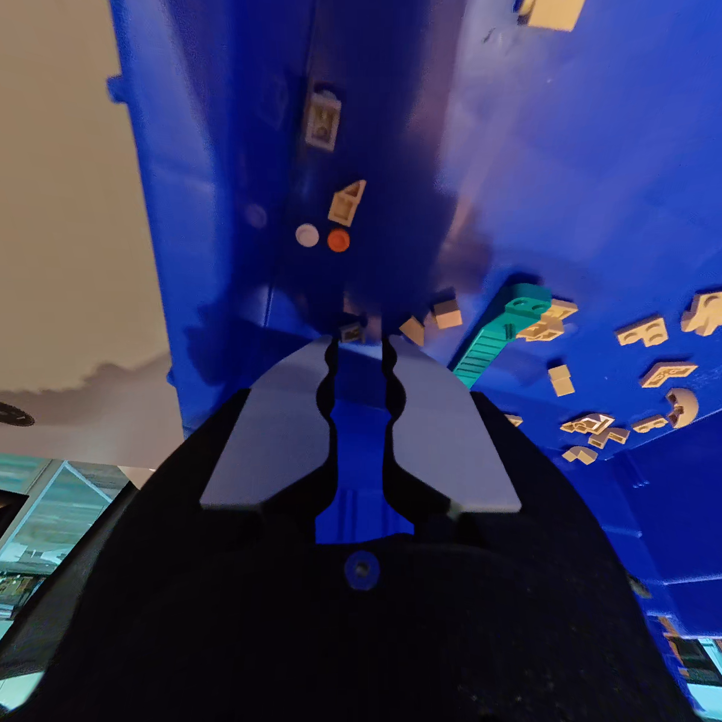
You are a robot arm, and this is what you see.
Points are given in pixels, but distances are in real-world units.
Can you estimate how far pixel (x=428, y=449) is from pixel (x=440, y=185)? 8.0 centimeters.
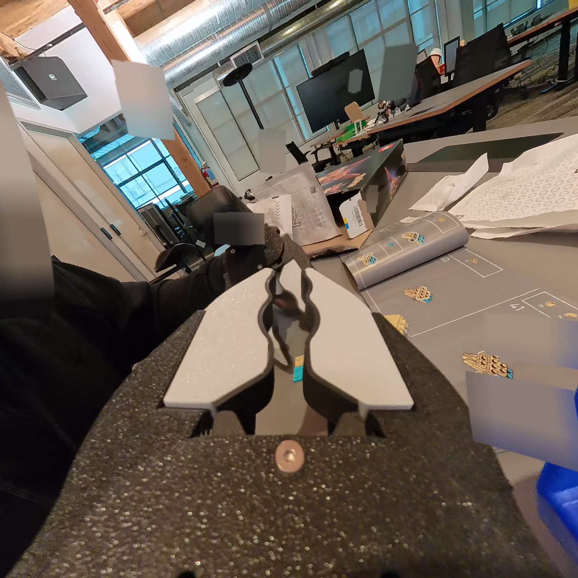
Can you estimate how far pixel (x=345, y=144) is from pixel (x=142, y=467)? 417.0 centimeters.
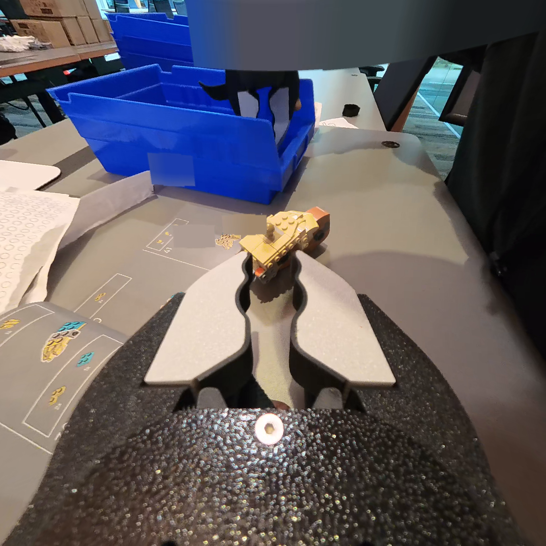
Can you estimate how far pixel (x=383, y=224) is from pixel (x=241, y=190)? 18.9 centimeters.
